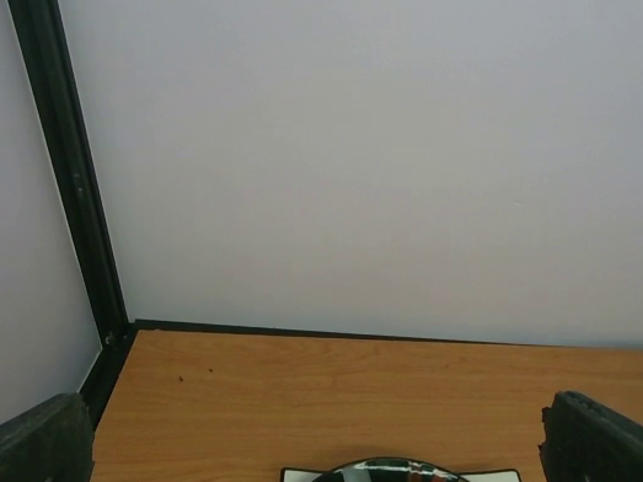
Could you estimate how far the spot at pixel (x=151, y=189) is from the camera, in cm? 52.0 cm
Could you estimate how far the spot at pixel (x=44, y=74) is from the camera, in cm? 43.2 cm
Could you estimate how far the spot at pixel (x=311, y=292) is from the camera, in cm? 59.2 cm
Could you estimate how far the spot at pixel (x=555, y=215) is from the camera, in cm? 52.4 cm
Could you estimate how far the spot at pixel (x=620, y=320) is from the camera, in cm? 60.5 cm
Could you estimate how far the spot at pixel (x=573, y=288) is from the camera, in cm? 57.8 cm
